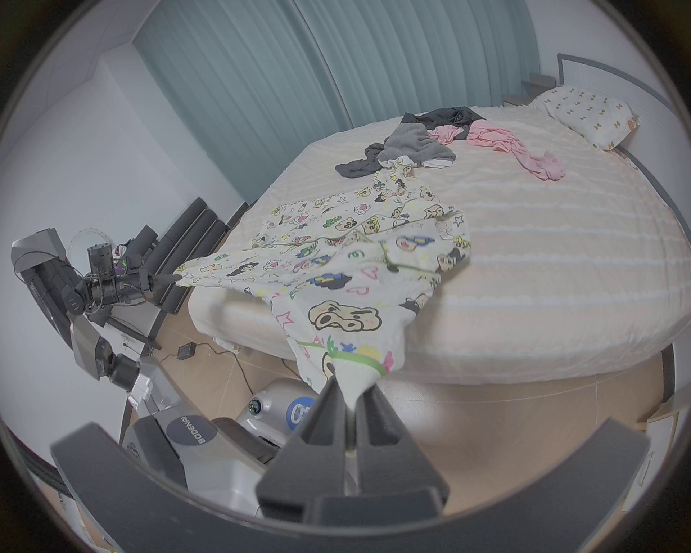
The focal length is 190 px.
Q1. How far is the surface at x=284, y=114 from where the picture was taken, in cm? Leave out the unit.
A1. 130.2

Q2. closer one? the surface at x=497, y=284 / the surface at x=289, y=135
A2. surface at x=497, y=284

Q3. Which of the two, the surface at x=222, y=126 or the surface at x=388, y=174, is further from the camera?
A3. surface at x=222, y=126

Q4. Which is closer to where the photo was taken from, the surface at x=397, y=147 or the surface at x=479, y=210?
A4. surface at x=479, y=210

